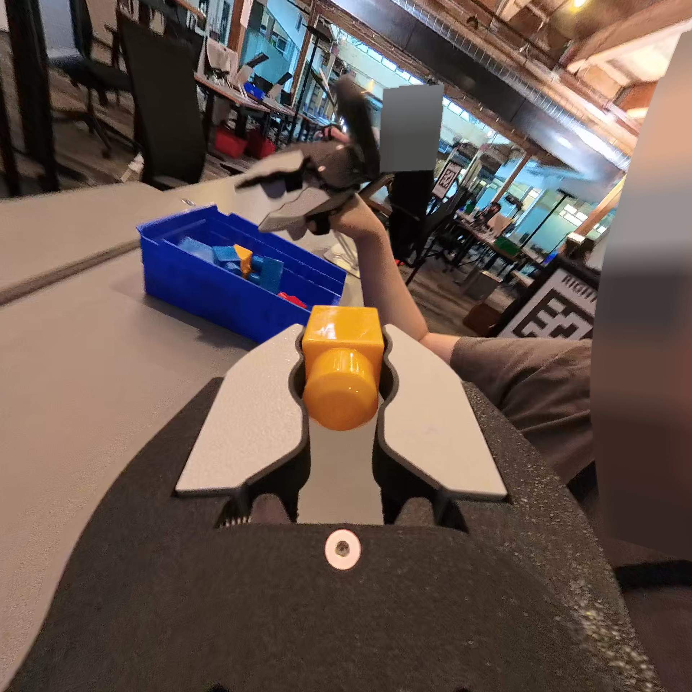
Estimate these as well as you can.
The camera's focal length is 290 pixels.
the table seen at (x=75, y=374) range from camera - 11.9 inches.
depth reading for the orange block seen at (x=342, y=367) - 3.8 inches.
the blue bin seen at (x=225, y=299) ↔ the orange block seen at (x=342, y=367) distance - 14.7 inches.
nearer of the blue bin seen at (x=225, y=299) and point (x=417, y=456) - Point (x=417, y=456).
point (x=173, y=265) distance to camera - 15.6 inches.
